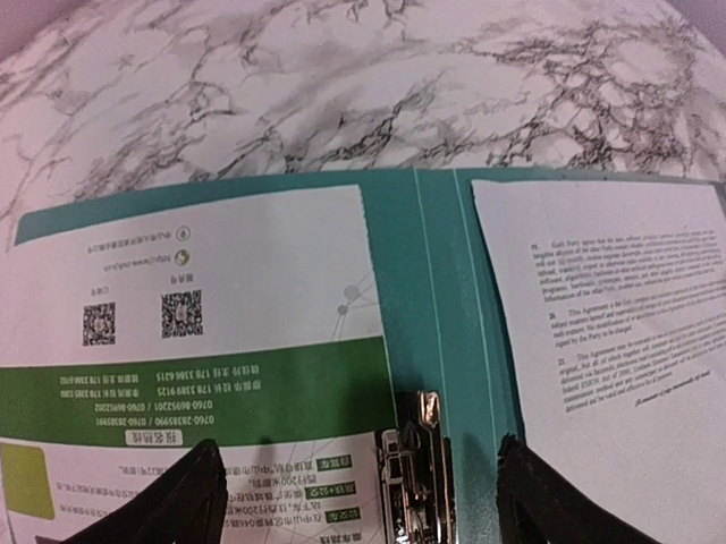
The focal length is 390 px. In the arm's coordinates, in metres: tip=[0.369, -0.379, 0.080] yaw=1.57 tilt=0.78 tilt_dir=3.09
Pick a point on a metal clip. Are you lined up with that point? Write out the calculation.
Metal clip: pixel (414, 465)
Going straight down, the gripper lands at: (354, 443)
Error right in the image: about 0.024 m
Error up in the image: about -0.009 m
Image right, in the arm's axes = (cos(yaw), sin(yaw)) = (cos(1.57), sin(1.57)) = (0.001, 1.000)
Image up, in the arm's axes = (-sin(yaw), cos(yaw)) = (-1.000, 0.001)
Move = error right * image right + error up * image up = 0.024 * (0.001, 1.000) + (-0.009) * (-1.000, 0.001) = (0.009, 0.024) m
New position = tip + move = (0.369, -0.379) + (0.009, 0.024) = (0.378, -0.355) m
Length of the move = sqrt(0.009^2 + 0.024^2) = 0.026 m
Lined up (within 0.02 m)? 0.026 >= 0.02, so no
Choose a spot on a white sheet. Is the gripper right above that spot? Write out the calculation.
White sheet: pixel (613, 295)
Going straight down, the gripper lands at: (354, 443)
Error right in the image: about 0.133 m
Error up in the image: about 0.061 m
Image right, in the arm's axes = (cos(yaw), sin(yaw)) = (cos(1.57), sin(1.57)) = (0.001, 1.000)
Image up, in the arm's axes = (-sin(yaw), cos(yaw)) = (-1.000, 0.001)
Move = error right * image right + error up * image up = 0.133 * (0.001, 1.000) + 0.061 * (-1.000, 0.001) = (-0.061, 0.133) m
New position = tip + move = (0.369, -0.379) + (-0.061, 0.133) = (0.308, -0.246) m
Length of the move = sqrt((-0.061)^2 + 0.133^2) = 0.146 m
Lined up (within 0.02 m)? 0.146 >= 0.02, so no
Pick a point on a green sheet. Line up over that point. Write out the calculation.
Green sheet: pixel (193, 340)
Going straight down, the gripper lands at: (354, 443)
Error right in the image: about -0.070 m
Error up in the image: about 0.041 m
Image right, in the arm's axes = (cos(yaw), sin(yaw)) = (cos(1.57), sin(1.57)) = (0.001, 1.000)
Image up, in the arm's axes = (-sin(yaw), cos(yaw)) = (-1.000, 0.001)
Move = error right * image right + error up * image up = -0.070 * (0.001, 1.000) + 0.041 * (-1.000, 0.001) = (-0.041, -0.070) m
New position = tip + move = (0.369, -0.379) + (-0.041, -0.070) = (0.328, -0.449) m
Length of the move = sqrt((-0.041)^2 + (-0.070)^2) = 0.081 m
Already lined up (within 0.02 m)? 0.081 >= 0.02, so no
